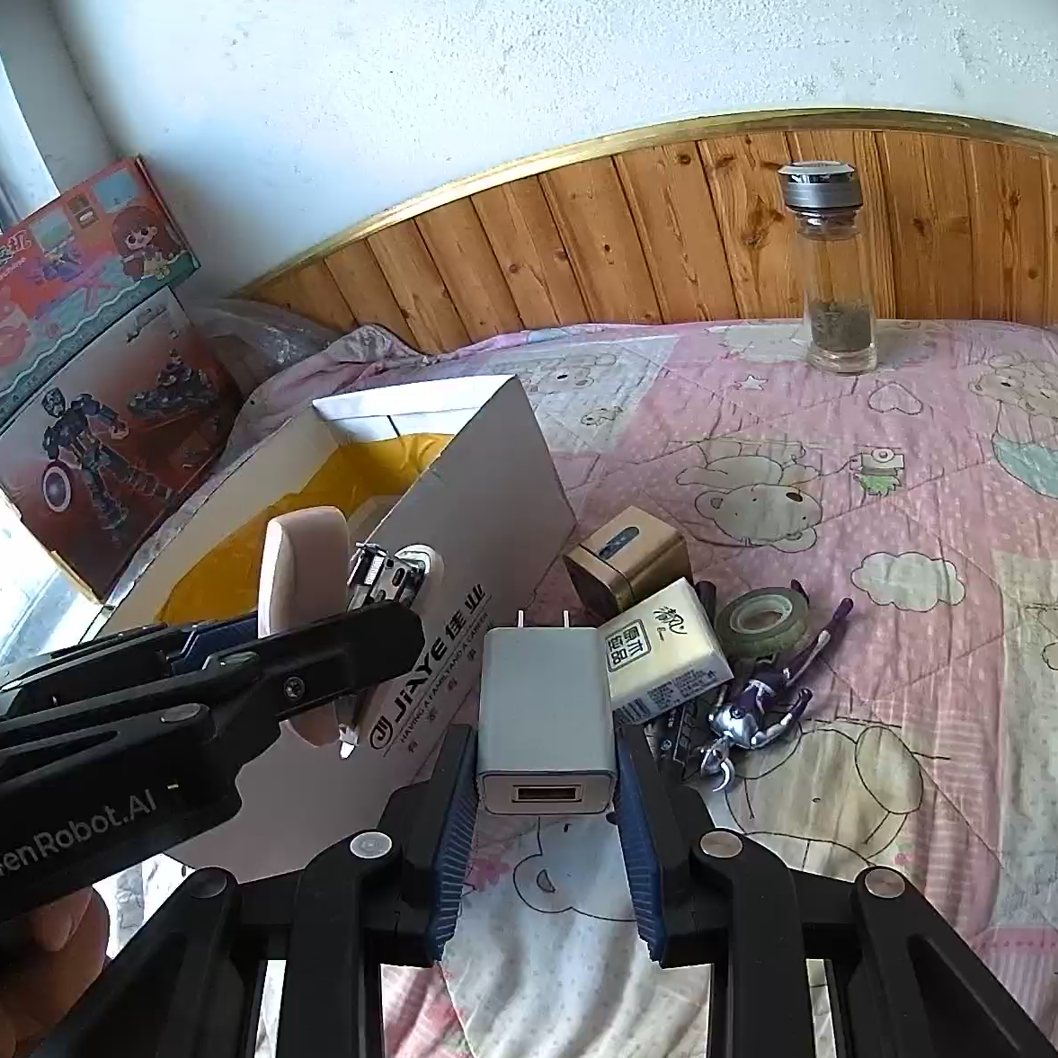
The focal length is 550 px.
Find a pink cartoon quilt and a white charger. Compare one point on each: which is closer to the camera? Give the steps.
Pink cartoon quilt: at (995, 667), depth ≈ 20.7 cm
White charger: at (546, 719), depth ≈ 11.8 cm
Compare the depths: 11.8 < 20.7
Closer: white charger
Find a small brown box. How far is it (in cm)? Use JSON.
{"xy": [635, 553], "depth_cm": 28.2}
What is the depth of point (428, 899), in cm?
7.1
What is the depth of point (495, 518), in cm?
30.8
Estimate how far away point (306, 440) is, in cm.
42.4
